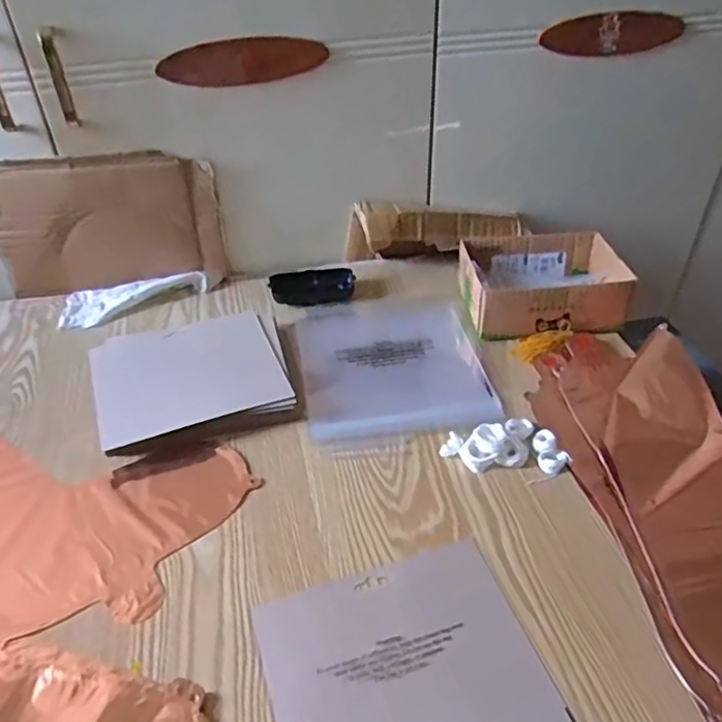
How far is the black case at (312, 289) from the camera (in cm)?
82.2
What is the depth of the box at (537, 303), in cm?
76.6
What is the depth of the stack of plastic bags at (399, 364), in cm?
72.9
